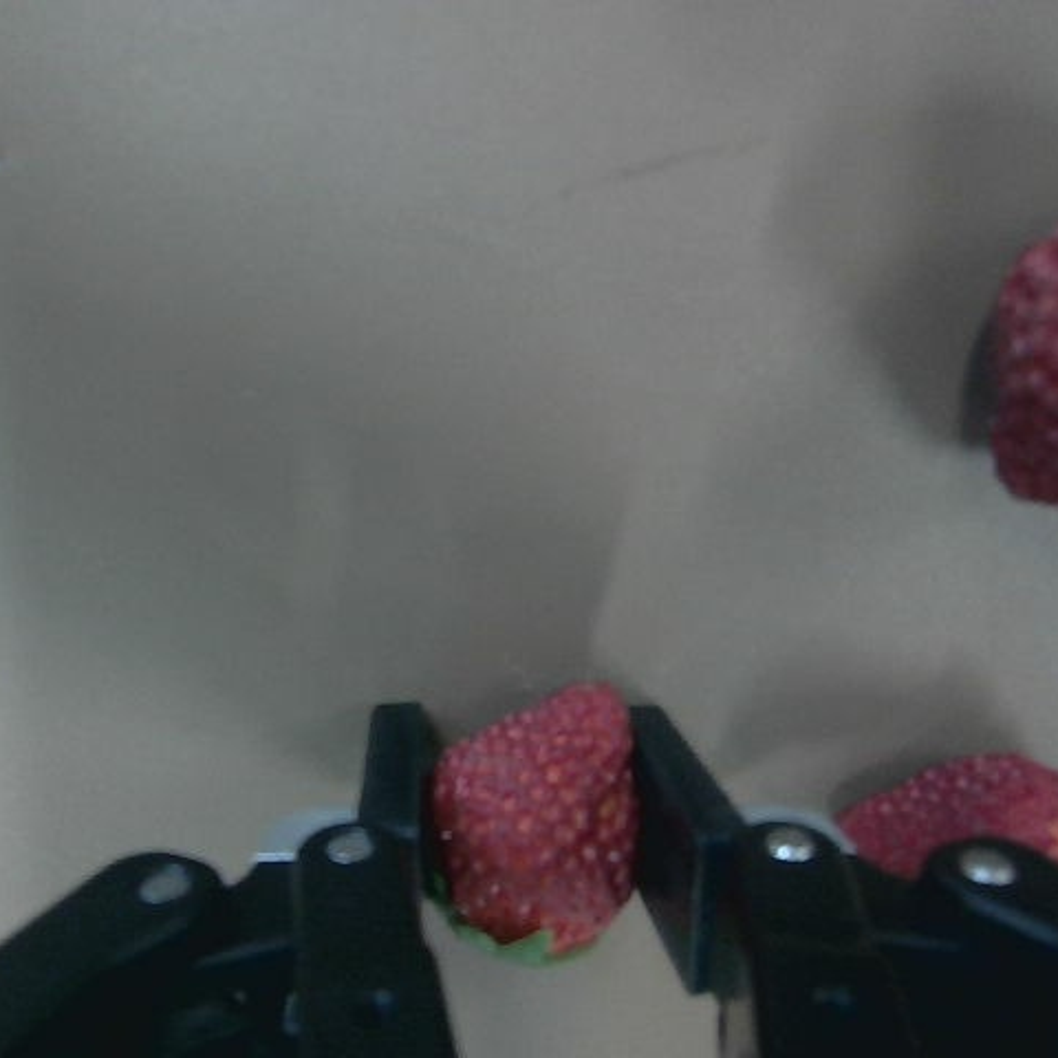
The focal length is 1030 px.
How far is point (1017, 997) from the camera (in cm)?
9.4
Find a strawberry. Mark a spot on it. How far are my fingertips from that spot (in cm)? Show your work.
Where the fingertips would meet: pixel (525, 774), depth ≈ 15.9 cm
Strawberry: pixel (534, 810), depth ≈ 12.9 cm
Ahead = object depth - fingertip depth = 12.9 - 15.9 = -3.0 cm
Right of the fingertips ≈ -0.1 cm
Down from the fingertips ≈ -0.3 cm
Total distance = √(ahead² + right² + down²) = √((-3.0)² + (-0.1)² + (-0.3)²) = 3.0 cm
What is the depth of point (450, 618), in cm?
14.4
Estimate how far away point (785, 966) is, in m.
0.083
